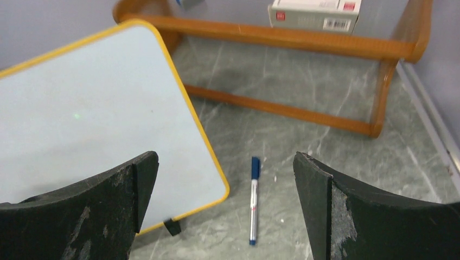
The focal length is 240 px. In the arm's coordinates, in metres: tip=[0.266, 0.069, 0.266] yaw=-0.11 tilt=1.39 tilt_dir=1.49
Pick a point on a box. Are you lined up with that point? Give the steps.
Box: pixel (314, 13)
Spot straight below the gripper: (262, 221)
Gap right in the image ≈ 0.100 m
Gap up in the image ≈ 0.225 m
Image right, in the arm's axes = (cos(yaw), sin(yaw)) = (cos(-0.11), sin(-0.11)) = (0.994, -0.110)
Image up, in the arm's axes = (-sin(yaw), cos(yaw)) = (0.110, 0.994)
Move = gap right * image right + gap up * image up = 0.100 * (0.994, -0.110) + 0.225 * (0.110, 0.994) = (0.124, 0.213) m
Goal = tip + move = (0.266, 0.069) + (0.124, 0.213) = (0.390, 0.282) m
Distance to move = sqrt(0.124^2 + 0.213^2) = 0.246 m
Lined up (within 0.02 m)? 0.246 >= 0.02, so no
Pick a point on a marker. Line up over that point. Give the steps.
Marker: pixel (253, 200)
Spot straight below the gripper: (262, 221)
Gap right in the image ≈ -0.011 m
Gap up in the image ≈ 0.031 m
Image right, in the arm's axes = (cos(yaw), sin(yaw)) = (cos(-0.11), sin(-0.11)) = (0.994, -0.110)
Image up, in the arm's axes = (-sin(yaw), cos(yaw)) = (0.110, 0.994)
Move = gap right * image right + gap up * image up = -0.011 * (0.994, -0.110) + 0.031 * (0.110, 0.994) = (-0.008, 0.032) m
Goal = tip + move = (0.266, 0.069) + (-0.008, 0.032) = (0.258, 0.101) m
Distance to move = sqrt((-0.008)^2 + 0.032^2) = 0.033 m
Lined up before the move (within 0.02 m)? 0.033 >= 0.02, so no
